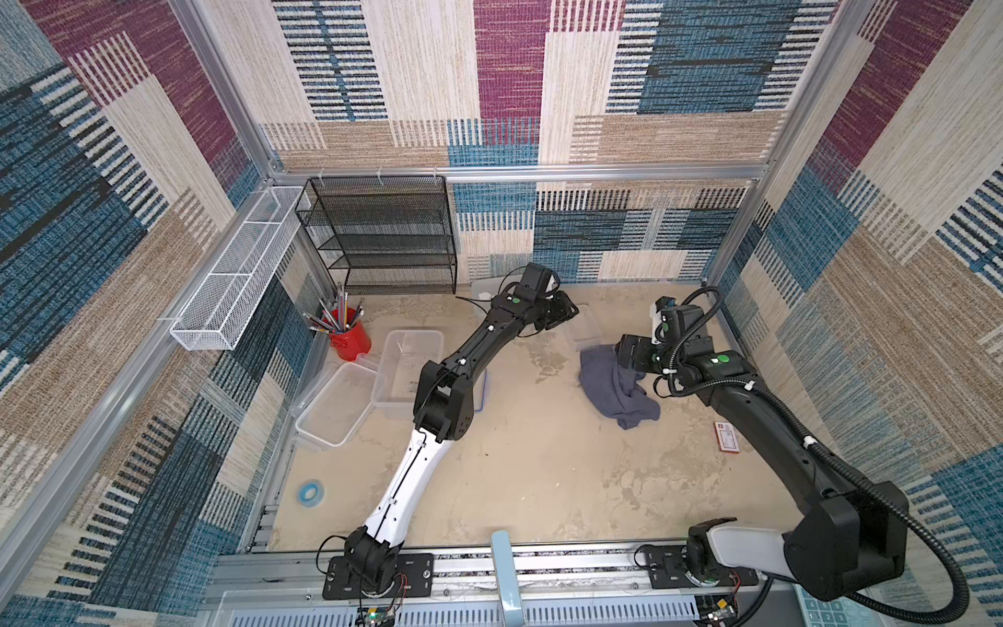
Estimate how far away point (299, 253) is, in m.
1.097
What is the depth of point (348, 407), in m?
0.973
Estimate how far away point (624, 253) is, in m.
1.186
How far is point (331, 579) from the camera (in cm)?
74.3
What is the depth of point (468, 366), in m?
0.678
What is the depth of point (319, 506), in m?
0.842
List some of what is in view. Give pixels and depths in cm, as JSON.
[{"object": "red pen cup", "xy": [350, 342], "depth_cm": 100.5}, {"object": "black mesh shelf rack", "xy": [382, 241], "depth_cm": 113.7}, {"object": "blue tape roll", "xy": [310, 494], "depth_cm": 84.7}]
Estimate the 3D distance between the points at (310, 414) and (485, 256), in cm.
62.9
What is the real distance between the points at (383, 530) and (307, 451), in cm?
36.0
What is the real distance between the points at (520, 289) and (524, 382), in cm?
28.5
